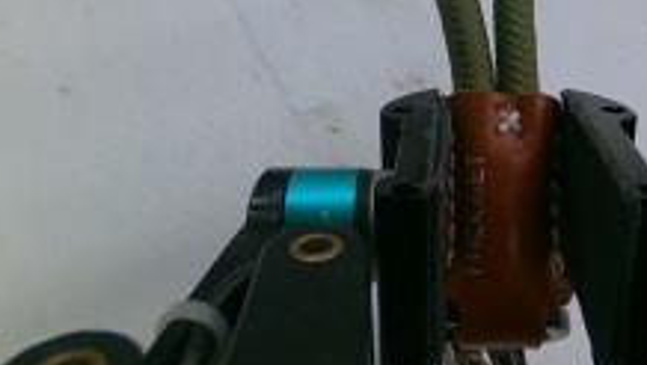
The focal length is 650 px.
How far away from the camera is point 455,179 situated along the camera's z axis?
0.10 m

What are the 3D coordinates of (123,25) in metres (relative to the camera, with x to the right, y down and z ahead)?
(-0.067, -0.054, 0.229)

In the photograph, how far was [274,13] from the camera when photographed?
233 millimetres

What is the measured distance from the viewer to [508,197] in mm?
94

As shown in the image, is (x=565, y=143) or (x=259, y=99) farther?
(x=259, y=99)

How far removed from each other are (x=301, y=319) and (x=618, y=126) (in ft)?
0.18

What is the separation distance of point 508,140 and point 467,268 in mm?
20

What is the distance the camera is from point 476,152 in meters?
0.10

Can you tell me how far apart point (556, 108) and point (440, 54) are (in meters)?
0.14

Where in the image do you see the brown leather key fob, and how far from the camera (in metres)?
[500,206], 0.094 metres

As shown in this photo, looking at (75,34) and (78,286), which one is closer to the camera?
(78,286)

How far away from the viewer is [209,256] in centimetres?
20.1

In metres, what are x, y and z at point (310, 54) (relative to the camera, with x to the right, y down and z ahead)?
(-0.004, -0.045, 0.227)

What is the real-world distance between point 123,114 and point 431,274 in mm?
161

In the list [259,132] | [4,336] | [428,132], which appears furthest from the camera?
[259,132]

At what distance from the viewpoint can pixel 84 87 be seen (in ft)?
0.72

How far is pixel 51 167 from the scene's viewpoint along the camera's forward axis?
21.0cm

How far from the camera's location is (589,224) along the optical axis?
8.3cm
